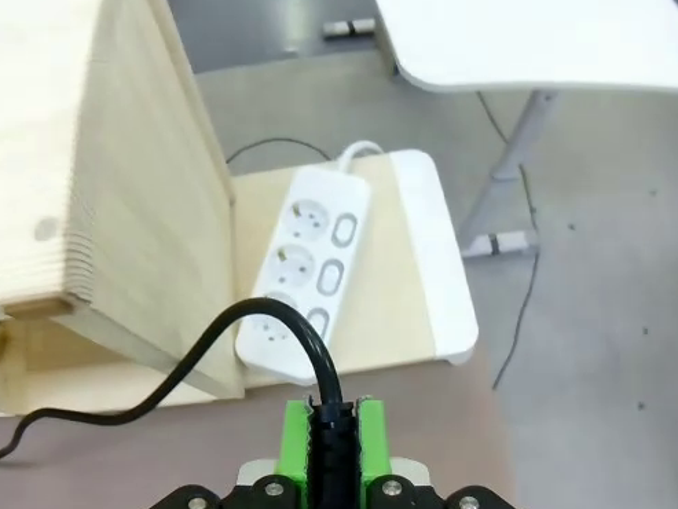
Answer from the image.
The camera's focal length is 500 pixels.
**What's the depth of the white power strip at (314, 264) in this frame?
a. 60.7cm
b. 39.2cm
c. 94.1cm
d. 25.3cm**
b

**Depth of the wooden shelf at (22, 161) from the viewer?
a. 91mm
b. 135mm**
b

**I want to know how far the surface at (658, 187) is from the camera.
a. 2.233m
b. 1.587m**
b

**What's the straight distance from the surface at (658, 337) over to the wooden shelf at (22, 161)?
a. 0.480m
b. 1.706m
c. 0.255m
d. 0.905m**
b

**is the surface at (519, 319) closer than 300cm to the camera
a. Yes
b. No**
a

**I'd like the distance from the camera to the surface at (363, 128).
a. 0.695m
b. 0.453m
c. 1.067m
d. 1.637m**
d

